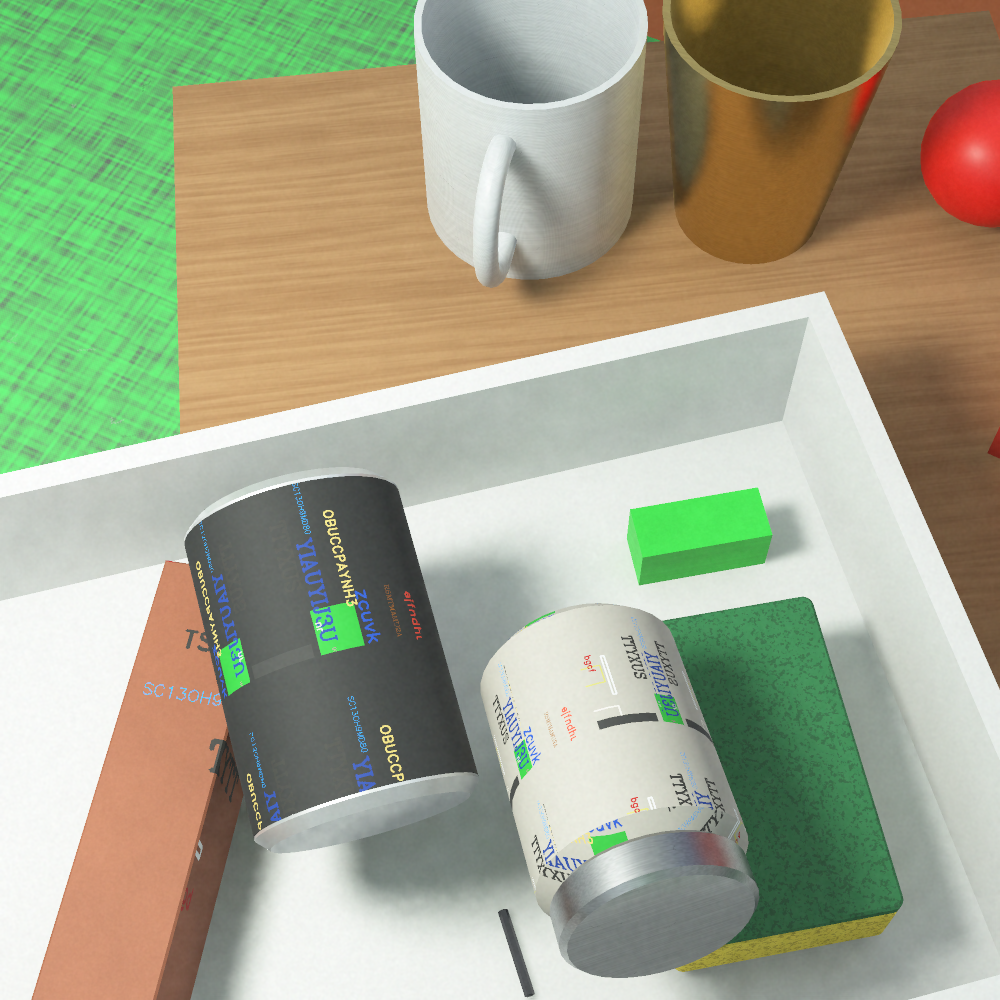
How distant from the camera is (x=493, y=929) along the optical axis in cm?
57.3

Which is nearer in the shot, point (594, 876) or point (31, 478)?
point (594, 876)

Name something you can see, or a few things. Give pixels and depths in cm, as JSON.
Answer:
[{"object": "block", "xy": [698, 536], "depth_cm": 62.1}, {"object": "can", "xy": [327, 659], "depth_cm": 50.8}]

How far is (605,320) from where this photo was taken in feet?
2.306

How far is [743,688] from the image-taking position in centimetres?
57.5

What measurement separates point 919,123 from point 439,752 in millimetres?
407

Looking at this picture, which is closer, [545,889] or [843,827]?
[545,889]

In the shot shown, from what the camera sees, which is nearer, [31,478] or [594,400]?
[31,478]

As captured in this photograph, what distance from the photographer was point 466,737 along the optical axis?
1.744 ft

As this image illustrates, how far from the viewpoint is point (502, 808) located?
595 mm

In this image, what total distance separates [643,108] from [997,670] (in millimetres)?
306

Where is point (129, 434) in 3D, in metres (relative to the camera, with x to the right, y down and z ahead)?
(-0.152, -0.027, 0.678)

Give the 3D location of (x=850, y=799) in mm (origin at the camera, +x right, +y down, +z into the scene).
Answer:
(117, 100, 555)

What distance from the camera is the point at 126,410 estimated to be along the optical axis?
0.684m

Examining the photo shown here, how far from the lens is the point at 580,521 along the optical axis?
0.652m

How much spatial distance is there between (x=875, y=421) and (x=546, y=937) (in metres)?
0.215

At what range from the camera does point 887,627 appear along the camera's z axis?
1.980 ft

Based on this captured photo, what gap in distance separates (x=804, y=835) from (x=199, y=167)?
1.327 feet
